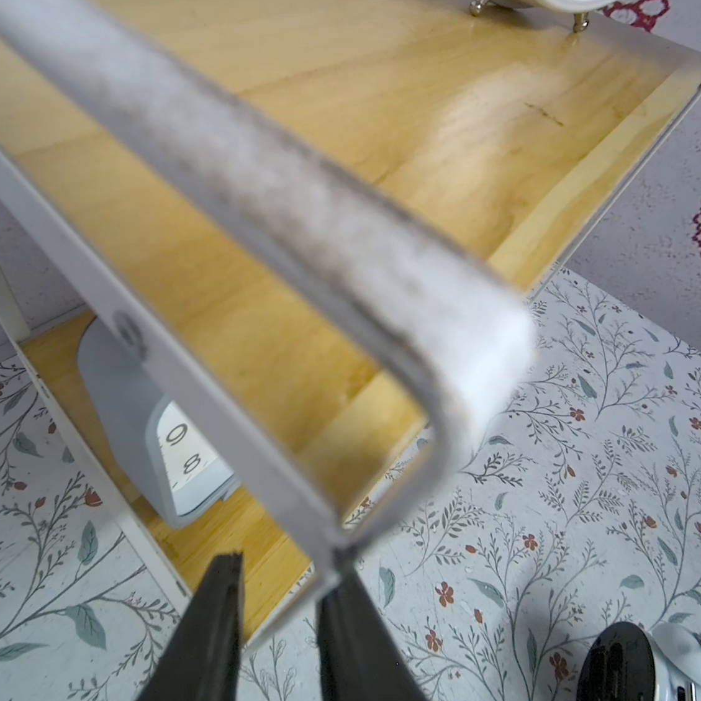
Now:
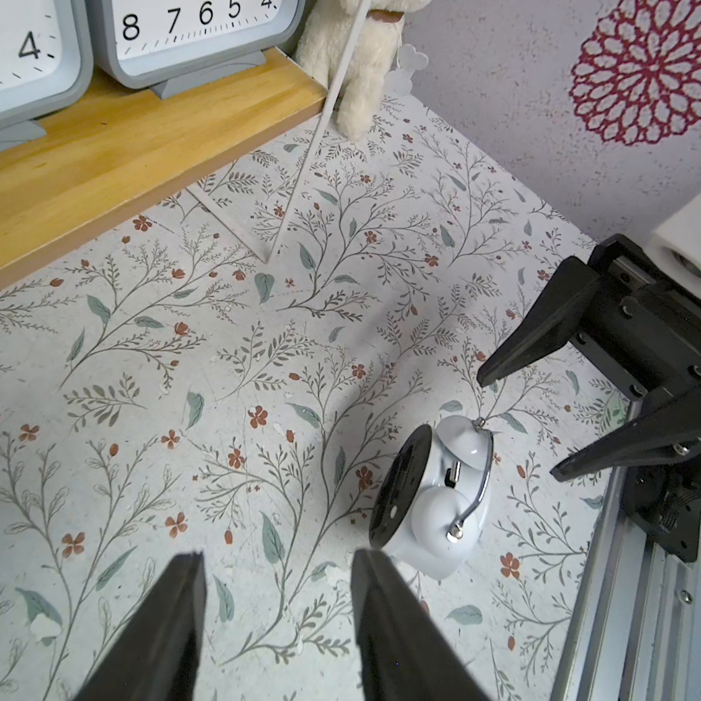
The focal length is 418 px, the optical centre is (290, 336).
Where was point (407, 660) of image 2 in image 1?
on the gripper
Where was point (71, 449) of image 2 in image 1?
[294, 626]
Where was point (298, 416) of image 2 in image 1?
[482, 594]
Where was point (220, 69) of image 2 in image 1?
hidden
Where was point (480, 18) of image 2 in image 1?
hidden
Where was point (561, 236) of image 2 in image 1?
out of view
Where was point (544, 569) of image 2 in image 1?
out of view
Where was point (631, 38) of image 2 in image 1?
out of view
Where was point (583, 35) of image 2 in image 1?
out of view
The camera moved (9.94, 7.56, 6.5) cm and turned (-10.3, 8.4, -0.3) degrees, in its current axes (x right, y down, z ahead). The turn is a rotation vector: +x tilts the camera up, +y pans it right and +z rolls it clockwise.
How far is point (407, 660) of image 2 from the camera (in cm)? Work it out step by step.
In image 1: it moves with the camera, so can't triangulate
Depth: about 6.3 cm
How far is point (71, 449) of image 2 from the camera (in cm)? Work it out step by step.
In image 1: (294, 626)
Lens distortion: small, but non-square pixels can throw off triangulation
Depth: about 27.8 cm
